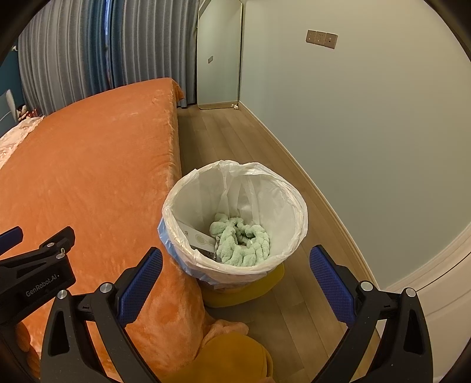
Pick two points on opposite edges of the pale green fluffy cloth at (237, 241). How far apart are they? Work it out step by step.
Actual size ≈ 14.5 cm
Opposite edges: (211, 235), (269, 249)
Size in pixels = √((269 − 211)² + (249 − 235)²) = 60 px
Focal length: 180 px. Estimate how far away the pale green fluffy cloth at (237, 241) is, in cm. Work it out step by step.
Depth = focal length × actual size ÷ size in pixels = 180 × 14.5 ÷ 60 = 43.5 cm
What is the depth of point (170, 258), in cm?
28.2
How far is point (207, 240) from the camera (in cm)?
40.8
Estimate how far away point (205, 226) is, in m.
0.465
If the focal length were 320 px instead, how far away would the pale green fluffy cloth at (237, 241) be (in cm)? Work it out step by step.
Depth = focal length × actual size ÷ size in pixels = 320 × 14.5 ÷ 60 = 77.3 cm
